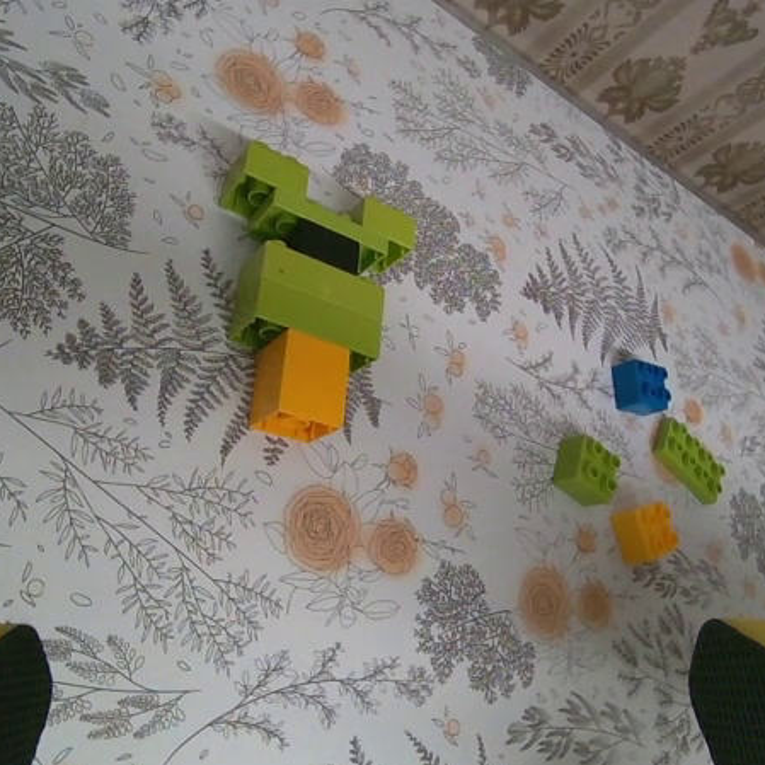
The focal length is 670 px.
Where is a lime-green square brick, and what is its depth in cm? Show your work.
Position in the image: (585, 469)
Edge pixels: (558, 450), (614, 491)
Size in the image = √((614 − 558)² + (491 − 450)²) = 69 px
Real size ≈ 4.0 cm
Depth = focal length × real size / size in the image = 670 × 4.0 / 69 = 38.8 cm
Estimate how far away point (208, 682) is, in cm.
26.2
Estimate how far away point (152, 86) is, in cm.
32.0
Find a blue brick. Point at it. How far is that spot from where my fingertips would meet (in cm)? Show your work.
Where the fingertips would meet: pixel (367, 652), depth ≈ 9.4 cm
Blue brick: pixel (643, 392), depth ≈ 44.3 cm
Ahead = object depth − fingertip depth = 44.3 − 9.4 = 34.9 cm
Right of the fingertips ≈ 19.1 cm
Down from the fingertips ≈ -4.6 cm
Total distance = √(ahead² + right² + down²) = √(34.9² + 19.1² + (-4.6)²) = 40.0 cm
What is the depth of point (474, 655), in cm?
33.5
